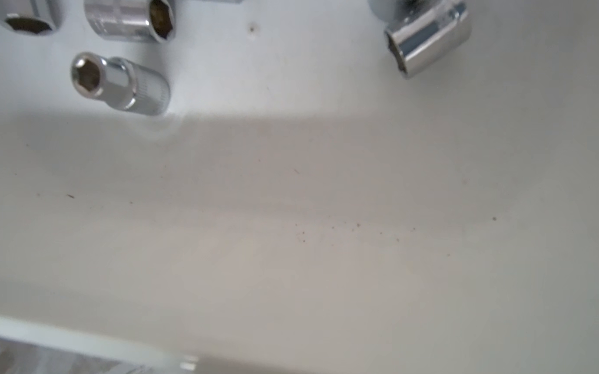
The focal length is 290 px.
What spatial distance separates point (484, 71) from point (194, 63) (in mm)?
105

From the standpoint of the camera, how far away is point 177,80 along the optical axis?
123 millimetres

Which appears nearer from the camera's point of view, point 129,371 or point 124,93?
point 124,93

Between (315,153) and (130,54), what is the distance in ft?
0.27

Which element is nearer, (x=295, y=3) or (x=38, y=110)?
(x=295, y=3)

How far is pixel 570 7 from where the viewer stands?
0.295 feet

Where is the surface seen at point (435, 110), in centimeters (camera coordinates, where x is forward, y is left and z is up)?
(10.2, -4.8, 2.4)

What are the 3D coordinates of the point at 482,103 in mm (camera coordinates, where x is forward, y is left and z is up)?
(98, -62, 26)

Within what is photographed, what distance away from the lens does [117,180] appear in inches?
5.25

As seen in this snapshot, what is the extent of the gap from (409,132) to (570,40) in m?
0.05

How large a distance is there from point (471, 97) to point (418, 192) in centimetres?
3.4

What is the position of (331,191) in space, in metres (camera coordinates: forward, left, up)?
(0.113, -0.013, -0.002)

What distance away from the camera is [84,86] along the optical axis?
0.10m

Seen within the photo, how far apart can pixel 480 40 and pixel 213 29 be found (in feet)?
0.31

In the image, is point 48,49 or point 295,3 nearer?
point 295,3

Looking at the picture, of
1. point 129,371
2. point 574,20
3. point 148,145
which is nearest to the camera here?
point 574,20

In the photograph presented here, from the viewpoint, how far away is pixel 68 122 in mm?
136

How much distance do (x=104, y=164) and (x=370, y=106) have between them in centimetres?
11.5

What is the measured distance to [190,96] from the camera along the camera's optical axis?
0.12 m

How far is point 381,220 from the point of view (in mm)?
109

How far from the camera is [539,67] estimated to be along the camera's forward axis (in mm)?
94

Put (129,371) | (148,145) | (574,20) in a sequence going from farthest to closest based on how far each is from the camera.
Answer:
(129,371), (148,145), (574,20)

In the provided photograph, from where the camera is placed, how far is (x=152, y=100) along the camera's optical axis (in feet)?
0.39
